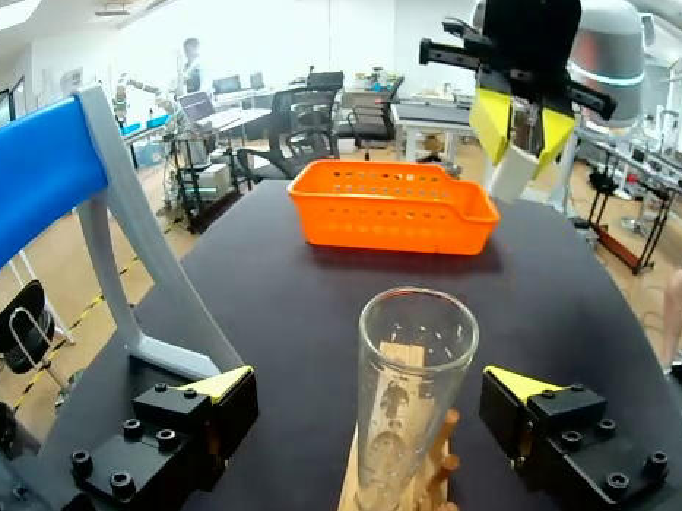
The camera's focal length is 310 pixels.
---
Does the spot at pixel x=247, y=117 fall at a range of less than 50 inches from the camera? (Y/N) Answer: N.
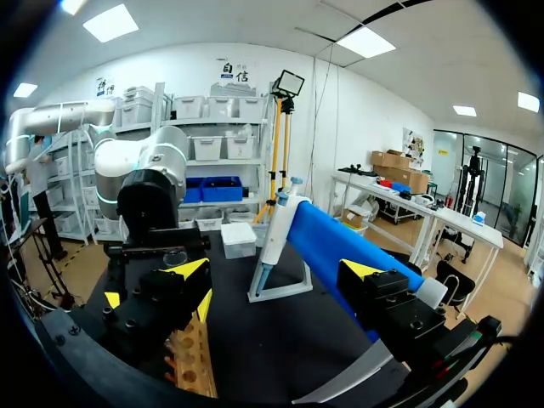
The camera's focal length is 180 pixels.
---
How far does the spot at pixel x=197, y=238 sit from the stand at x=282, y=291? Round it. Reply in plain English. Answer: They're about 11 inches apart.
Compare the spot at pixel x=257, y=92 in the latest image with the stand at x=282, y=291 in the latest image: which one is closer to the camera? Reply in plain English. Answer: Should be the stand at x=282, y=291 in the latest image.
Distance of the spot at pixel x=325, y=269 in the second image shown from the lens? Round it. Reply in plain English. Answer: Looks like 7 inches.
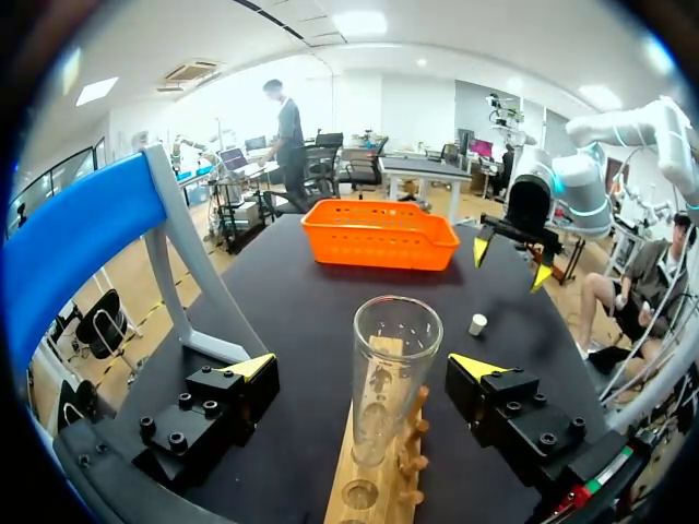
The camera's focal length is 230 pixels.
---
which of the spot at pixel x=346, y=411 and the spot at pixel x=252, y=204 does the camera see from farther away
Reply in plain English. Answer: I'd go with the spot at pixel x=252, y=204.
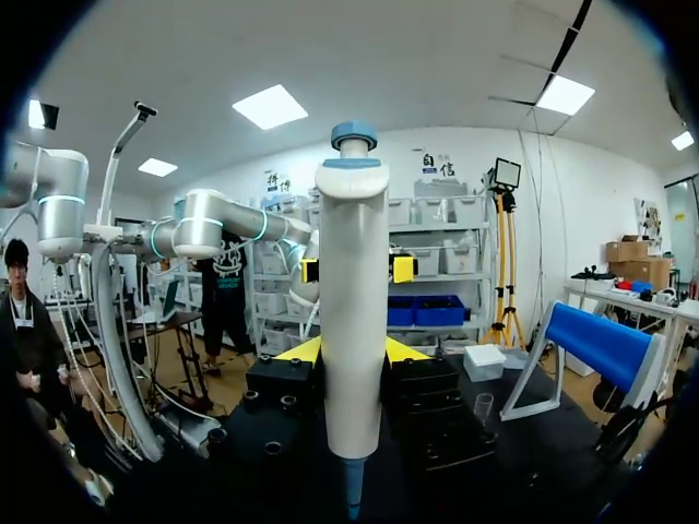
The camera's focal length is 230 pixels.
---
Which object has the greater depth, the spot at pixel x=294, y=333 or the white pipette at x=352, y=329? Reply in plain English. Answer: Probably the spot at pixel x=294, y=333.
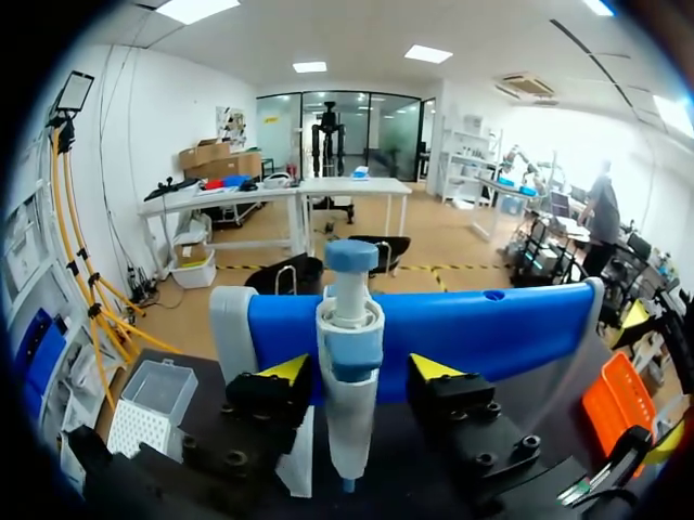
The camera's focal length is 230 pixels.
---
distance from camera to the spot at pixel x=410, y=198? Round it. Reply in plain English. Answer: It's about 160 inches away.
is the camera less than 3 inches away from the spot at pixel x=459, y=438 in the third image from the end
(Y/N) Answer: N.
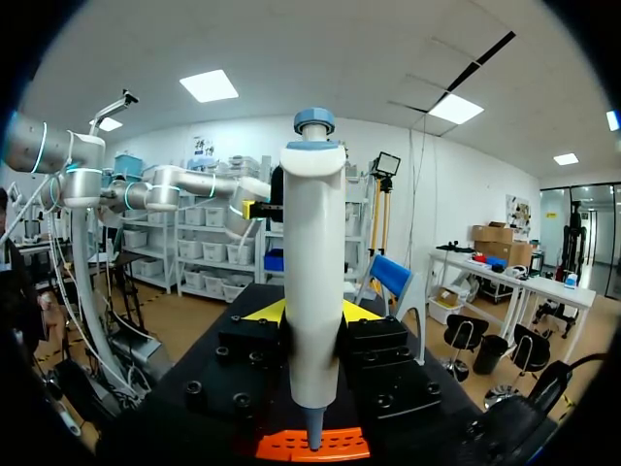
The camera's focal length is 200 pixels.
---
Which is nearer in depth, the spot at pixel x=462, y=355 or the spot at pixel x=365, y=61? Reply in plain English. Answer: Pretty sure it's the spot at pixel x=462, y=355.
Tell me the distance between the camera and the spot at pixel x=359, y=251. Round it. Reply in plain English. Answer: Roughly 103 inches from the viewpoint.
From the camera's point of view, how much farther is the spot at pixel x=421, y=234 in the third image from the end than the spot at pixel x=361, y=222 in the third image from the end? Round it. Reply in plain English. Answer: Something like 84 inches.
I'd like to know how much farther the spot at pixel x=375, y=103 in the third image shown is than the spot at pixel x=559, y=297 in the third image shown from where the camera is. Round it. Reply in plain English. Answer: Roughly 95 inches.
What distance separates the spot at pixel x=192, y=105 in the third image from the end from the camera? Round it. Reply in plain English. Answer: Around 59 inches.
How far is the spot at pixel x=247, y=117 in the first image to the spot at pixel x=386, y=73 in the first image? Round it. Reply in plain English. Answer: Best guess: 93 inches.
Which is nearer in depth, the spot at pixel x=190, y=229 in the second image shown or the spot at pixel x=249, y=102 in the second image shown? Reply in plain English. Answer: The spot at pixel x=190, y=229 in the second image shown is closest.
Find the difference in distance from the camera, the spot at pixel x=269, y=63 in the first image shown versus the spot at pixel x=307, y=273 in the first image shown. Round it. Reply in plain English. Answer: About 160 inches further away.
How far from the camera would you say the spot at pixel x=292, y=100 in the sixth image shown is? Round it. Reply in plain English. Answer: It's roughly 90 inches from the lens.
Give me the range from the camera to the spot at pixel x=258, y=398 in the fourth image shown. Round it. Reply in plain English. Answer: Close to 3 inches.
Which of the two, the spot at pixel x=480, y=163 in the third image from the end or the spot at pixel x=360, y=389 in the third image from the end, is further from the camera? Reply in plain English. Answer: The spot at pixel x=480, y=163 in the third image from the end lies farther out.
